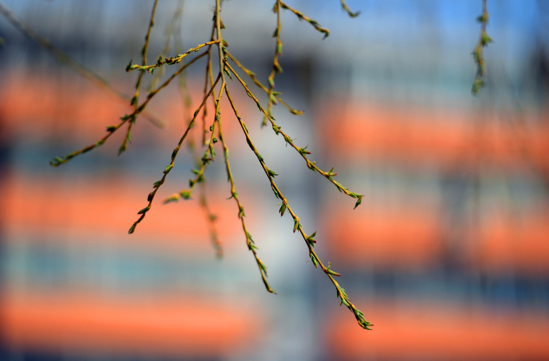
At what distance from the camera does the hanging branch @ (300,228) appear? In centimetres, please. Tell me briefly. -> The estimated depth of the hanging branch @ (300,228) from the camera is 37.3 cm.
